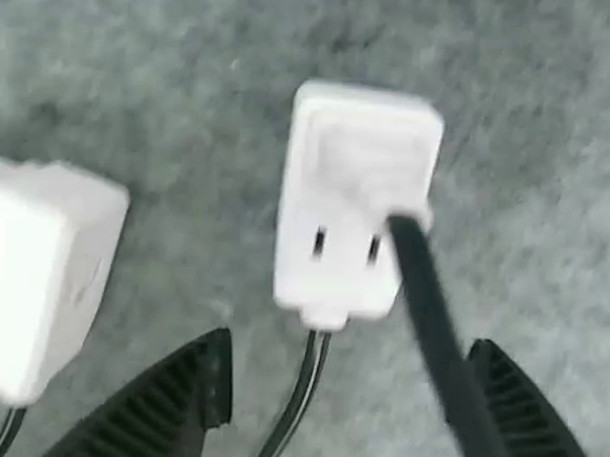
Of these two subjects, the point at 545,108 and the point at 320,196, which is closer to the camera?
the point at 320,196

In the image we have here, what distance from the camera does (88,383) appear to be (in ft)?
0.548

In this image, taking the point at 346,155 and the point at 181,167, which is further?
the point at 181,167

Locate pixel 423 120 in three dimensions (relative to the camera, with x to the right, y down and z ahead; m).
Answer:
(0.022, -0.020, 0.114)

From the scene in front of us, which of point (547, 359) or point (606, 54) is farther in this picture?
point (547, 359)

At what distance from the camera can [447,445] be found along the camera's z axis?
17.7cm

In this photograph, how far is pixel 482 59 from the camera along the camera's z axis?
0.449 ft

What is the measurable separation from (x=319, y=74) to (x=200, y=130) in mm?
30

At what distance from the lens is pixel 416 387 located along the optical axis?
0.555 ft

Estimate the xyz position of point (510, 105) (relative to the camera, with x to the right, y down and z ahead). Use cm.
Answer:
(4.6, -2.7, 14.1)

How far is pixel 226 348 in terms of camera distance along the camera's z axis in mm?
117

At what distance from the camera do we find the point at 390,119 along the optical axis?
114 mm

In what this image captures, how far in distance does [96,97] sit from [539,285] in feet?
0.382

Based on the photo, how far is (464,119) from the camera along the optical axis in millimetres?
142

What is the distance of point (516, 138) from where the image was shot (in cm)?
14.4

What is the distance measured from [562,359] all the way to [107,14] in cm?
14.1

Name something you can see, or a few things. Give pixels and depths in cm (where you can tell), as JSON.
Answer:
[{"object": "white socket", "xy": [358, 206]}, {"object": "plug", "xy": [35, 274], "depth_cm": 11.9}]

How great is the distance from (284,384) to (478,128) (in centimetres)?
8.4
